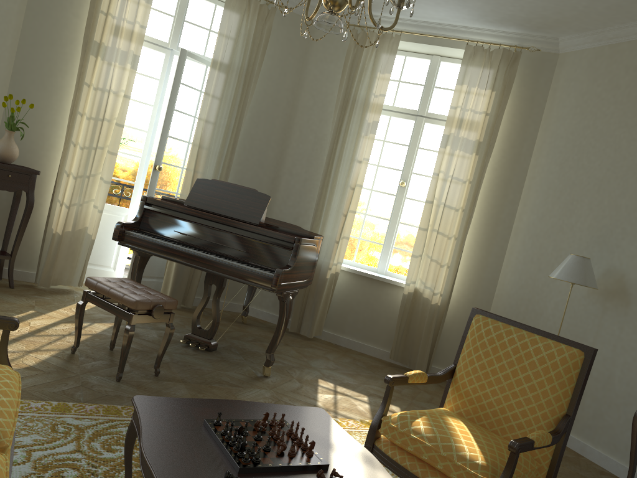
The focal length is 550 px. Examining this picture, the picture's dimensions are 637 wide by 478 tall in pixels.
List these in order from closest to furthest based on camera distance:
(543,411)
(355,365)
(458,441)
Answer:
1. (458,441)
2. (543,411)
3. (355,365)

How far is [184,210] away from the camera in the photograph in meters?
4.57

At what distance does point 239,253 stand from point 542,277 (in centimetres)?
283

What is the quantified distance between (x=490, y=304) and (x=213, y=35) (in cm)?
421

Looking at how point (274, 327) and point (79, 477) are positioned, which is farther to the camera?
point (274, 327)

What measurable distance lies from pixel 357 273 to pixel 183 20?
336 cm

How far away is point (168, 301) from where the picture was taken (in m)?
3.75

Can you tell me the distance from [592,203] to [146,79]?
464cm

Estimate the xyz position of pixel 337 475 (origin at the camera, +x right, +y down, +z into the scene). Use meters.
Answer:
(0.07, 0.84, 1.95)

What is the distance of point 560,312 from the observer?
193 inches

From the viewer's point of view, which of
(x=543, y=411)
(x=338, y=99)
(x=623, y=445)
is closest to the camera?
(x=543, y=411)

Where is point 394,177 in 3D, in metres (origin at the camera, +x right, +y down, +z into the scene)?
(0.87, -0.70, 6.32)

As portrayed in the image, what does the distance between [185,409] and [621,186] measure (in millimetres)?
4059

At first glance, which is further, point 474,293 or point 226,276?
point 474,293

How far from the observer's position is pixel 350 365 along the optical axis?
5.39m

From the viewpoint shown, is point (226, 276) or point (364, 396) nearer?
point (226, 276)

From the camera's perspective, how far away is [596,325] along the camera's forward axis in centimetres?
457

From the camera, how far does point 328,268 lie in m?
5.90

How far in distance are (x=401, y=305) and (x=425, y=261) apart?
52cm

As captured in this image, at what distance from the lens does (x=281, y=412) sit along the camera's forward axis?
2435mm

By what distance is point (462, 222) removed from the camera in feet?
18.3

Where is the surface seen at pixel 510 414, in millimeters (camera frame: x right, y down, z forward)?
(933, 851, 2681)

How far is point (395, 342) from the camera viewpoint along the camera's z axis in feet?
18.8
